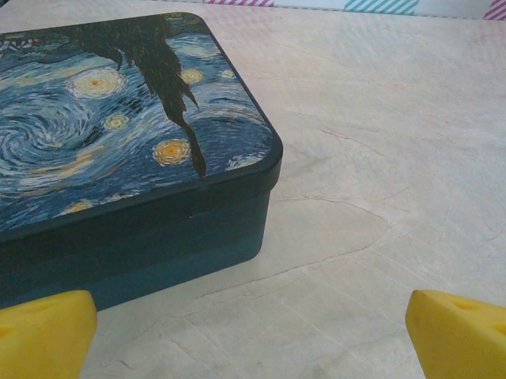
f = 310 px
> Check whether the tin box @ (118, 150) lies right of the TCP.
no
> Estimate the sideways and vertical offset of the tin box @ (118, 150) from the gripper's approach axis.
left 46 mm and up 37 mm
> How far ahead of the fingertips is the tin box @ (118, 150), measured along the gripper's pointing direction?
36 mm
